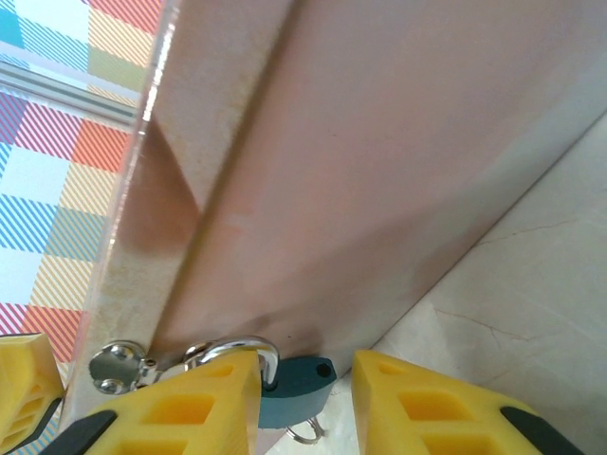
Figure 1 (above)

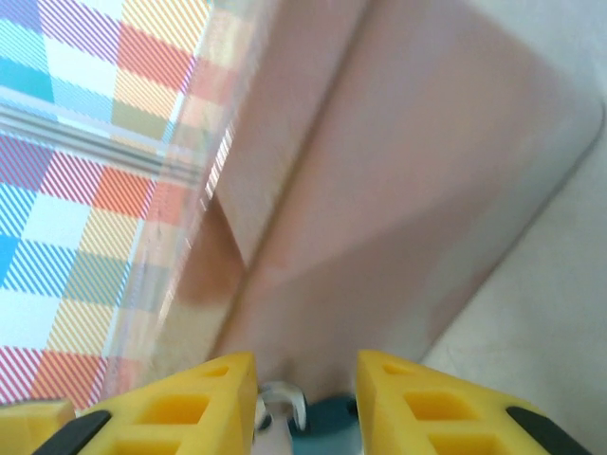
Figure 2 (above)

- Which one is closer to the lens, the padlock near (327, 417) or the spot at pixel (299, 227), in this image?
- the spot at pixel (299, 227)
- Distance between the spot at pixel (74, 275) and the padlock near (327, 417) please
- around 68.7cm
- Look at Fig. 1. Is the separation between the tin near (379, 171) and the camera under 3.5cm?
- no
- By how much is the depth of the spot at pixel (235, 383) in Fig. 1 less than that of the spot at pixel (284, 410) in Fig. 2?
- 4.1cm
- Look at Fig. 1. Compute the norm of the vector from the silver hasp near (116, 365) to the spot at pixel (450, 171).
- around 8.8cm
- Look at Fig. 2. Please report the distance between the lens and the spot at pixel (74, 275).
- around 66.5cm
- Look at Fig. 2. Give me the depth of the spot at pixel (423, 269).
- around 10.2cm
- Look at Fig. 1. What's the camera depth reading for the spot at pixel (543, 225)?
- around 8.7cm
